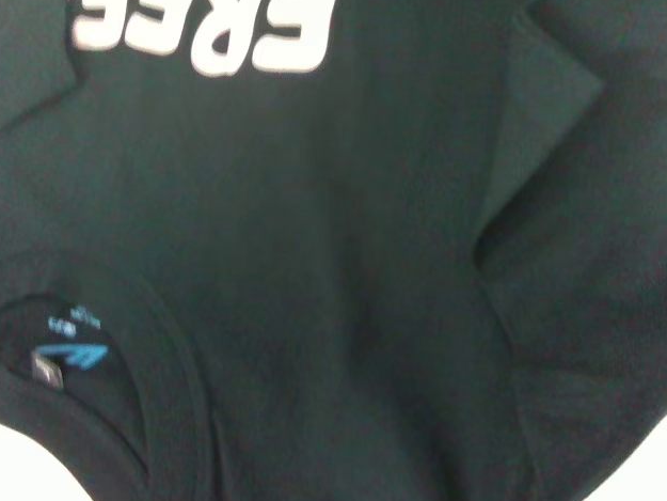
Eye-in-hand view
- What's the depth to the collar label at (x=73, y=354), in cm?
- 29.3 centimeters
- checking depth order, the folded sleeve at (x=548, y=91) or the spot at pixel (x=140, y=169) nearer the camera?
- the folded sleeve at (x=548, y=91)
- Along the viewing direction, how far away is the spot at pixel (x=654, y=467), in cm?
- 19.4 centimeters
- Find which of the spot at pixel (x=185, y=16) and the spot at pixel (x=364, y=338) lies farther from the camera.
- the spot at pixel (x=185, y=16)
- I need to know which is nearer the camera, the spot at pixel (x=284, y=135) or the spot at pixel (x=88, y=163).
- the spot at pixel (x=284, y=135)
